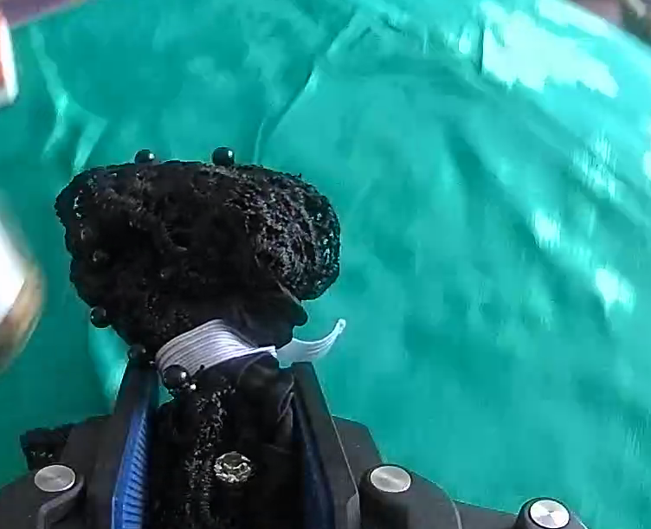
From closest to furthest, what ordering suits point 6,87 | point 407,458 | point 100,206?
point 100,206
point 407,458
point 6,87

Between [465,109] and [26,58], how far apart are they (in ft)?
1.128

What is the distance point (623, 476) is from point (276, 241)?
148mm

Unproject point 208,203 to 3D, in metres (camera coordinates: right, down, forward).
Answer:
(-0.026, -0.013, 0.115)

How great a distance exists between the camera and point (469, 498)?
15.6 cm

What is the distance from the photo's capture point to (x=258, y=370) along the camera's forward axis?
4.15 inches

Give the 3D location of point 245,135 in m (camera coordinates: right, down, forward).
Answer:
(-0.042, -0.069, 0.280)

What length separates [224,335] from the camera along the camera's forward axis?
10.9 centimetres

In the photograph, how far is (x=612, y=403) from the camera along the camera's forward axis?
17.5 centimetres

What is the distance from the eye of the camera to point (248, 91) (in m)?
0.313

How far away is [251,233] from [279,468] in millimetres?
49

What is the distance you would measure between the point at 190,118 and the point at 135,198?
197 millimetres

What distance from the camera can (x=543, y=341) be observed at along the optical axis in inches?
7.65

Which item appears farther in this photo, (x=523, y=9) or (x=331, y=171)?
(x=523, y=9)

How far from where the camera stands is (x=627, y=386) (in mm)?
180

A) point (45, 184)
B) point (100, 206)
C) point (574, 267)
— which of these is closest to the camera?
point (100, 206)

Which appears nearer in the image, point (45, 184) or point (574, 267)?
point (574, 267)

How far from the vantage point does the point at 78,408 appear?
17.2cm

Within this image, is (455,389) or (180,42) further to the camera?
(180,42)

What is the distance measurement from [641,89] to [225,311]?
36.2cm

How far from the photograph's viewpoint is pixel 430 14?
0.394 meters

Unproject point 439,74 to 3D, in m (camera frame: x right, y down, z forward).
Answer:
(0.077, -0.120, 0.325)

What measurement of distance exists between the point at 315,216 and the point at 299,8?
1.110 ft
